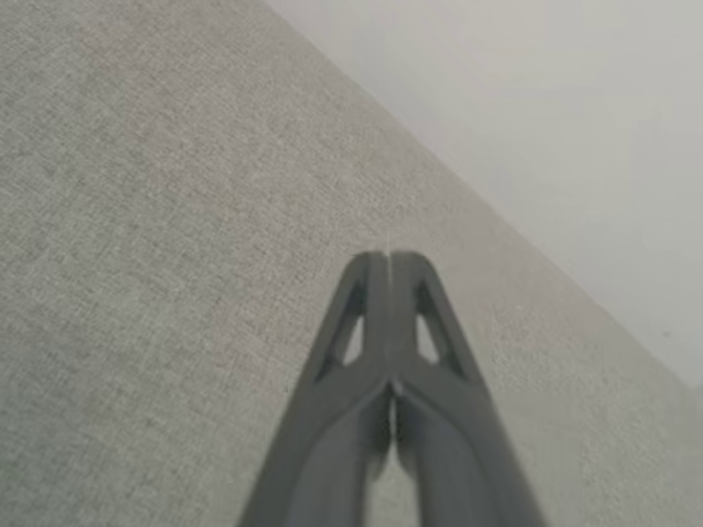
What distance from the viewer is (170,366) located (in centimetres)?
21.9

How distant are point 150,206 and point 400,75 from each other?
17.38 inches

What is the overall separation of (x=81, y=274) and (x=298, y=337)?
8.0cm

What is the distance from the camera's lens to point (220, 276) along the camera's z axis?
0.253 m

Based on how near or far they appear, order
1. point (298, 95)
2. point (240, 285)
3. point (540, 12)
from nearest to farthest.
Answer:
point (240, 285), point (298, 95), point (540, 12)

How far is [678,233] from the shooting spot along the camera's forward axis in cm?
70.4

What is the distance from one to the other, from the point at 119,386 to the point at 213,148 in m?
0.121

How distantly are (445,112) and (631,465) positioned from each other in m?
0.388

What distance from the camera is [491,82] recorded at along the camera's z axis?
2.086ft

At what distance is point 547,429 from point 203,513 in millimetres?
191

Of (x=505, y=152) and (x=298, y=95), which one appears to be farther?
(x=505, y=152)

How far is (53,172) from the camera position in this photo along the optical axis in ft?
0.757

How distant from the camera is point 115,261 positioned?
0.745ft

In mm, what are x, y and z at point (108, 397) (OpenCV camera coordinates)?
(-67, 37, 201)

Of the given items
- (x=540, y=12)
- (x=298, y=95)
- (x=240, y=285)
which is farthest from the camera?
(x=540, y=12)

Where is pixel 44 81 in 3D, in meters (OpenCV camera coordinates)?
(-0.110, -0.066, 0.252)

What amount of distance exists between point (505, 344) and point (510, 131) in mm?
356

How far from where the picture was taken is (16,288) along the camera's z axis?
0.201 m

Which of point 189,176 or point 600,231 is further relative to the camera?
point 600,231

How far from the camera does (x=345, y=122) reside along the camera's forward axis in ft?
1.306

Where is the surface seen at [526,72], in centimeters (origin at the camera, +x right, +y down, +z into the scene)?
(16.5, -17.9, 62.6)

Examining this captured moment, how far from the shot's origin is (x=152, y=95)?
0.288 m
